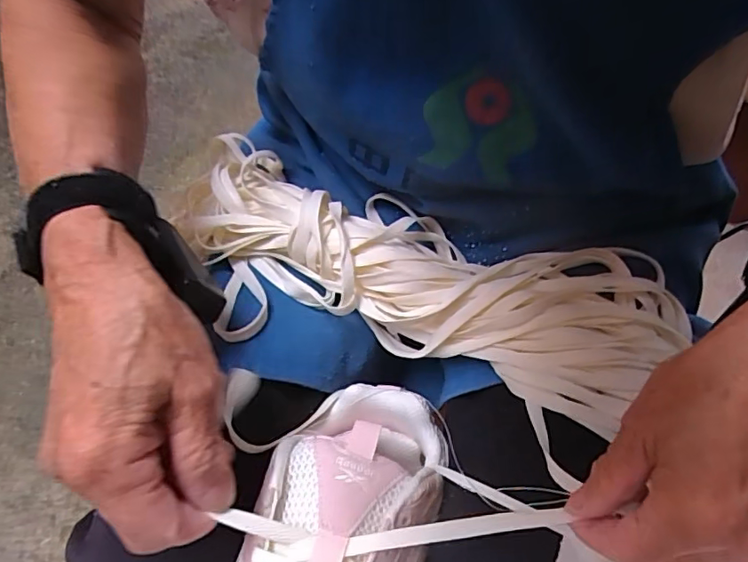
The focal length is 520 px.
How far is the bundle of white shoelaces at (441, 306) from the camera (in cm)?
33.8
